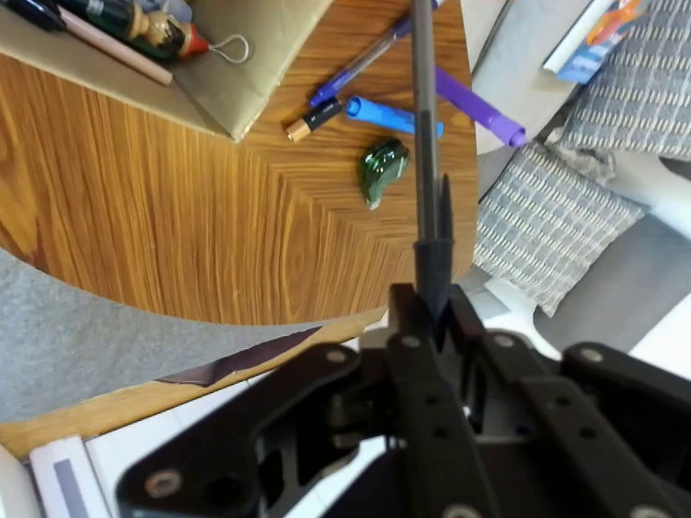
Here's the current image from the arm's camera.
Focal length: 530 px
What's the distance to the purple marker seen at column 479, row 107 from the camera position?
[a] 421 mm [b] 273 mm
a
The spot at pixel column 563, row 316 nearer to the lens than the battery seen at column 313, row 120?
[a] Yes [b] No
b
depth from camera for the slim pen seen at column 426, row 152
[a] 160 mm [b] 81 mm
a
